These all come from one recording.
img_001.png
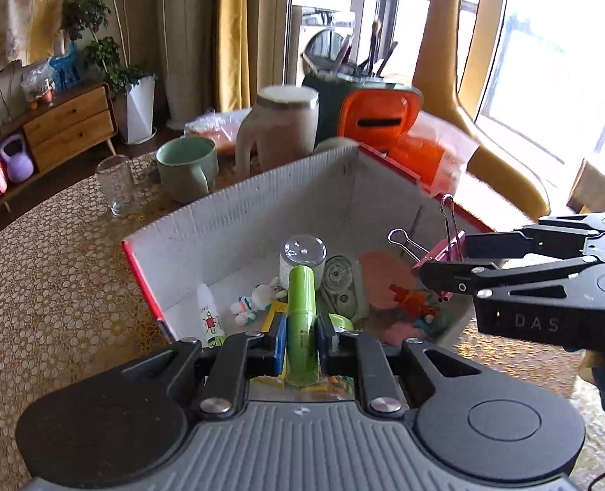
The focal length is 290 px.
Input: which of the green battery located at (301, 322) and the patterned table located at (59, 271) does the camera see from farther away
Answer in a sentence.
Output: The patterned table is further away.
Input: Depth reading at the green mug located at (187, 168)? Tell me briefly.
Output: Around 33.4 cm.
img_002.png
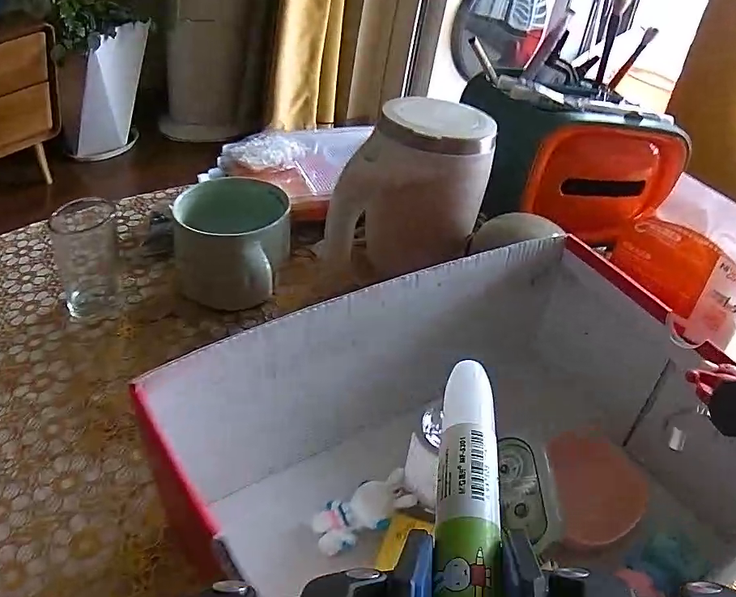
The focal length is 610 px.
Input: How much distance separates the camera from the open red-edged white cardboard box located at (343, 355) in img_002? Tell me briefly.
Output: About 30.8 cm.
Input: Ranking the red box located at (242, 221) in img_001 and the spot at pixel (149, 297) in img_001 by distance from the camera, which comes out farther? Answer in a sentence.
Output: That's the red box located at (242, 221) in img_001.
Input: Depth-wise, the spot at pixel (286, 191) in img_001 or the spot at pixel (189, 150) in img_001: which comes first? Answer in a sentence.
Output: The spot at pixel (286, 191) in img_001 is closest.
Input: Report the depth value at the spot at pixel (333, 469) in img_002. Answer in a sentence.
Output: It's roughly 33.2 cm from the lens.
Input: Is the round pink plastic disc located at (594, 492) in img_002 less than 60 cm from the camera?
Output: yep
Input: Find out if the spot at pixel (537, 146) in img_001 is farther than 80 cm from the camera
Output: yep
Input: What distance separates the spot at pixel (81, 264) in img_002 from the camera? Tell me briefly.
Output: Somewhere near 39.8 cm.
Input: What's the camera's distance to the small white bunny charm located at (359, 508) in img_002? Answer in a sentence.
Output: The camera is 29.0 cm from the small white bunny charm located at (359, 508) in img_002.
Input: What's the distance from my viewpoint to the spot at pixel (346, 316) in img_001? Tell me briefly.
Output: 25.8 cm, roughly.
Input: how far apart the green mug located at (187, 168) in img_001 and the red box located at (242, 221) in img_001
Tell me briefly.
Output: Straight line: 12.7 cm.
